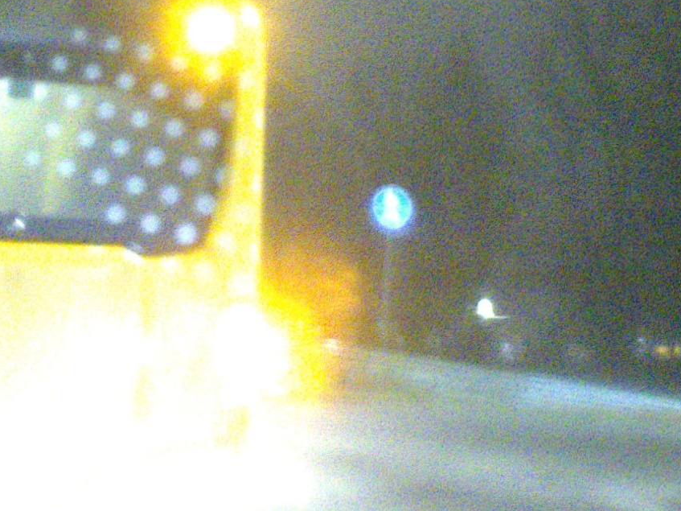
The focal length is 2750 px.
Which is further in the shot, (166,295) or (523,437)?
(523,437)

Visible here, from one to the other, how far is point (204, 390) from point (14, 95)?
165 cm

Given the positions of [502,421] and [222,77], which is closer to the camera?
[222,77]

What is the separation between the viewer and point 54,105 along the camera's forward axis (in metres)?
12.9

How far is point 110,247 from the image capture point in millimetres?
13019

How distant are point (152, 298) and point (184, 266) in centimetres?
22

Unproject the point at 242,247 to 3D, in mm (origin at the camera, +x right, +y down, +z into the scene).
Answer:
(-467, -36, 13110)

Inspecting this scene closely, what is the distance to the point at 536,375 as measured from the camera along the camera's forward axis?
31.6 metres

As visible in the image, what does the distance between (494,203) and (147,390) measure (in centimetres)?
2892

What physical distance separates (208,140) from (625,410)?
17798mm

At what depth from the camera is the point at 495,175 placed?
41704 millimetres

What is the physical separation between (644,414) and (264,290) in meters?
17.9

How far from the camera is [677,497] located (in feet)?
70.3

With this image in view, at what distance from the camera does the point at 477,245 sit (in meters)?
41.7

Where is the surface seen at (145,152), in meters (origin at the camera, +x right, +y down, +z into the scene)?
(-0.91, -0.48, 12.96)

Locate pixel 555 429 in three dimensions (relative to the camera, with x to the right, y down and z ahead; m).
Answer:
(2.32, 1.86, 29.74)

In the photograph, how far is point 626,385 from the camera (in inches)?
1222

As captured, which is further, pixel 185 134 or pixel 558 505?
pixel 558 505

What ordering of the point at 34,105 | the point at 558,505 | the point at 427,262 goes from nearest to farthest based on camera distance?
the point at 34,105 → the point at 558,505 → the point at 427,262

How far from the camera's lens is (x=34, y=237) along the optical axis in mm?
12892

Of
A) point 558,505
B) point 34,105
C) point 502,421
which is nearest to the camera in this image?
point 34,105

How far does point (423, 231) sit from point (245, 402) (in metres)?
28.7

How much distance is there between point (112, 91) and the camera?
13.0m
